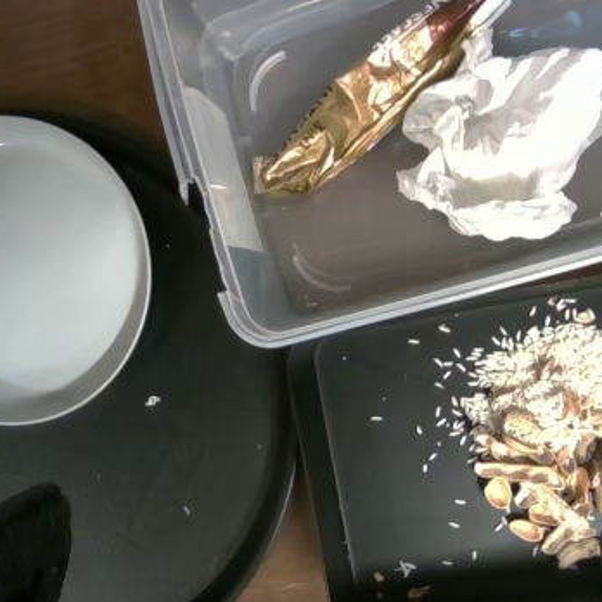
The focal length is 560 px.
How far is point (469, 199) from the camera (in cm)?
28.5
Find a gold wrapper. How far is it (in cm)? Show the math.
Position in the image: (416, 57)
Opposite edges: (347, 72), (396, 123)
Size in the image = sqrt((396 - 347)^2 + (123 - 72)^2) = 71 px
True size: about 3.9 cm
Depth = focal length * true size / size in the image = 560 * 3.9 / 71 = 30.8 cm
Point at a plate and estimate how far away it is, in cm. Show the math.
Position in the image: (9, 248)
Opposite edges: (6, 116), (6, 424)
Size in the image = 424 - 116 = 308 px
True size: about 18.8 cm
Depth = focal length * true size / size in the image = 560 * 18.8 / 308 = 34.2 cm
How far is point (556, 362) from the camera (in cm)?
32.4
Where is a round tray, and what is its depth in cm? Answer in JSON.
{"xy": [170, 469], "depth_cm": 35.3}
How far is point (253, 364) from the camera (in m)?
0.34
